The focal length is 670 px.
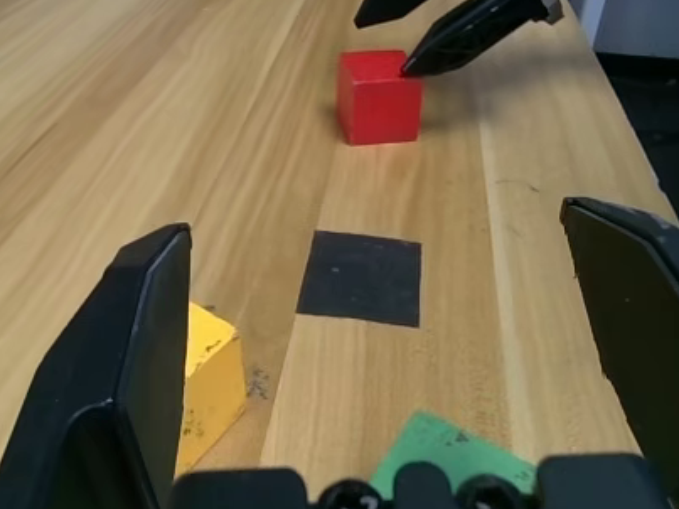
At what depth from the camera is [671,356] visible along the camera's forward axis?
91 millimetres

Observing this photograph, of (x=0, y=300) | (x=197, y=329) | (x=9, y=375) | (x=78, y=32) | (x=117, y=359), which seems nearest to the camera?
(x=117, y=359)

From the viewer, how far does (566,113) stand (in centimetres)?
42.0

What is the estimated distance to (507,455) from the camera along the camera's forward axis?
0.178m

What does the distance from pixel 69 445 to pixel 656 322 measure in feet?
0.254

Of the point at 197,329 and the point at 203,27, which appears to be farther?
the point at 203,27

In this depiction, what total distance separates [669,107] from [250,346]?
2.177 meters

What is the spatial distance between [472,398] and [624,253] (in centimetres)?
14.8

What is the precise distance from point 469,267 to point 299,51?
25.4cm

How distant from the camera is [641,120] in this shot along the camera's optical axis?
2.014 metres

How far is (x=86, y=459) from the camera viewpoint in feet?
0.249

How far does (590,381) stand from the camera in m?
0.251

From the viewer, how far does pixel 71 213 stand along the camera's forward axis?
0.314 meters

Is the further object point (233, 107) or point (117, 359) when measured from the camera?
point (233, 107)

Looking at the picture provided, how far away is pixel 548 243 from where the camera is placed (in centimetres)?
31.6

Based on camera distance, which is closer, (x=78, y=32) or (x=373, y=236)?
(x=373, y=236)

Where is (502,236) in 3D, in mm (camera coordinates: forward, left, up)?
(319, -77, 9)

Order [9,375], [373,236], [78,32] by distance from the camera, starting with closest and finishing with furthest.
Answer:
[9,375]
[373,236]
[78,32]

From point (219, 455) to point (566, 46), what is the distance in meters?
0.425

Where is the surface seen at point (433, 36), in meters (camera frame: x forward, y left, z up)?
(0.354, -0.051, 0.118)

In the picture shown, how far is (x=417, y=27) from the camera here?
20.80 inches

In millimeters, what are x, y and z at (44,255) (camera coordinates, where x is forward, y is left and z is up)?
(289, 132, 0)

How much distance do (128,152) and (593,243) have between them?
0.299 m
